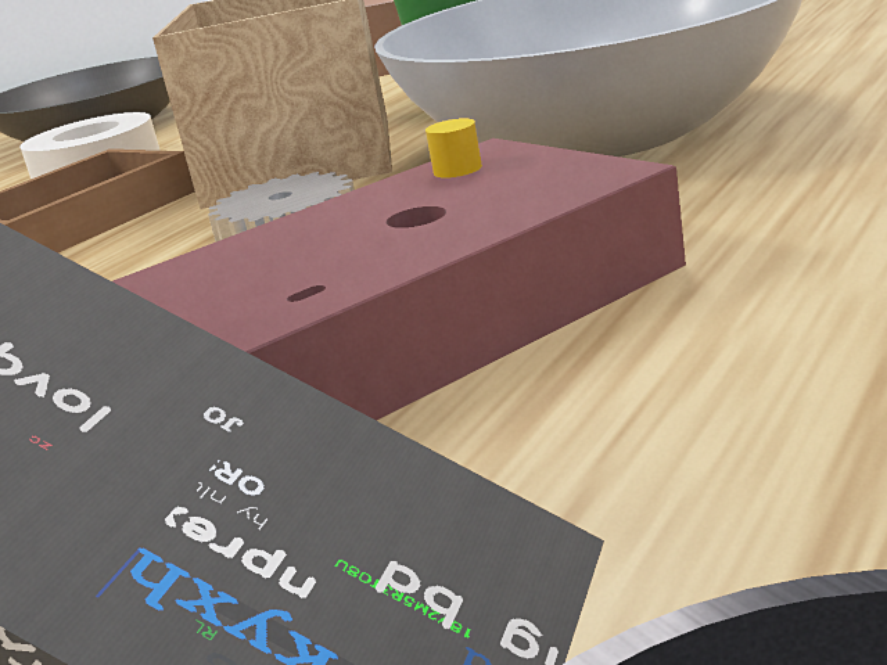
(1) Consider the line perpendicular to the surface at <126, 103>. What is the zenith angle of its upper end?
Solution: Approximately 54 degrees.
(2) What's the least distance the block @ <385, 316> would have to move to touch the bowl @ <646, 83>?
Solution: Approximately 0.024 meters.
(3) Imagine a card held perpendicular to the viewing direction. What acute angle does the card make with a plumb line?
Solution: Approximately 24 degrees.
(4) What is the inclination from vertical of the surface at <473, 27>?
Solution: Approximately 23 degrees.
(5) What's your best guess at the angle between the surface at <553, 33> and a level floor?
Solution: Approximately 57 degrees.
